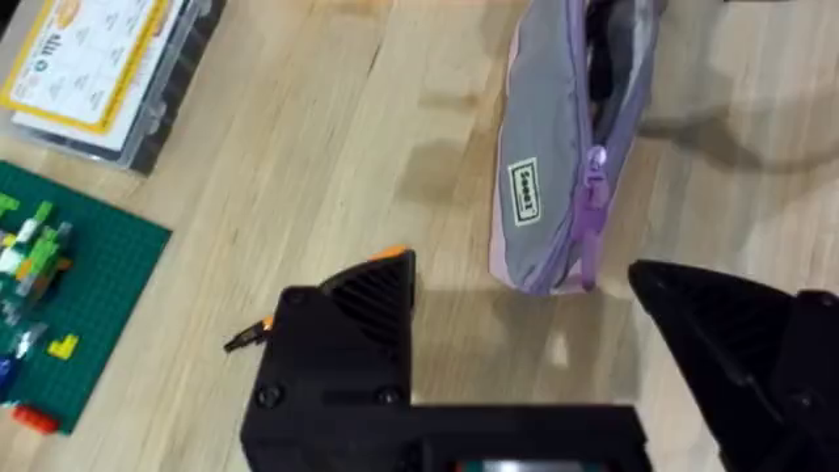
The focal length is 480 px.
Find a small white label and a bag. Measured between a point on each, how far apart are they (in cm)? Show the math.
Small white label: at (522, 171), depth ~ 29.0 cm
Bag: at (584, 47), depth ~ 26.4 cm
Gap in the image plane ~ 7.0 cm
Depth gap = 29.0 - 26.4 = 2.6 cm
Distance = sqrt(gap in the image plane**2 + depth gap**2) = sqrt(7.0**2 + 2.6**2) = 7.5 cm
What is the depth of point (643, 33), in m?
0.266
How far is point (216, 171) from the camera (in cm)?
37.0
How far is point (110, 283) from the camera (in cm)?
35.6
